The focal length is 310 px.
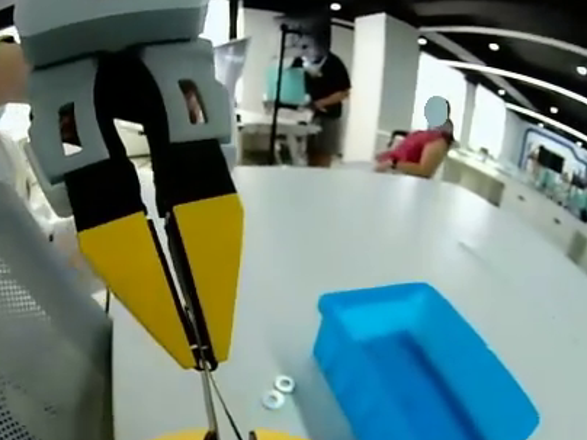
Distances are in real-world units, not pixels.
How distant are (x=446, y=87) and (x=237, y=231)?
534.0cm

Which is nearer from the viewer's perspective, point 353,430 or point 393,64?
point 353,430

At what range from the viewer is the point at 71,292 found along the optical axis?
194 mm

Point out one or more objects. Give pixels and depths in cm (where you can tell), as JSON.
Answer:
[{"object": "tweezers", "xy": [214, 418]}, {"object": "table", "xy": [371, 238], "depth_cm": 47.0}]

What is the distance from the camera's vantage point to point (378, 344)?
0.251 m

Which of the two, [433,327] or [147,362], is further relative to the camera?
[433,327]

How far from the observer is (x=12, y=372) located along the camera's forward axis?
4.25 inches

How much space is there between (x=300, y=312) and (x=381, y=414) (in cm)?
14.6

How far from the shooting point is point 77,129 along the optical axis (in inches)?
3.18

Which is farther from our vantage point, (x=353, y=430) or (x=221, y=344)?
(x=353, y=430)

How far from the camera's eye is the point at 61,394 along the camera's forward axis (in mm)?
136

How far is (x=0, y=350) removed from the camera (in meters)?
0.107

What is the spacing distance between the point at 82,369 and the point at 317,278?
0.841 ft

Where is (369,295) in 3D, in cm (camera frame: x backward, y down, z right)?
(-24.0, 5.9, 6.3)

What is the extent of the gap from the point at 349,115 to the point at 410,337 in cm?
421.5

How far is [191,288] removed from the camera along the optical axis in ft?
0.265

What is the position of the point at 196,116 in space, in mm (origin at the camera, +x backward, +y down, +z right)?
(-101, -38, -32)

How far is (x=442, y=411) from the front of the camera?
188 mm
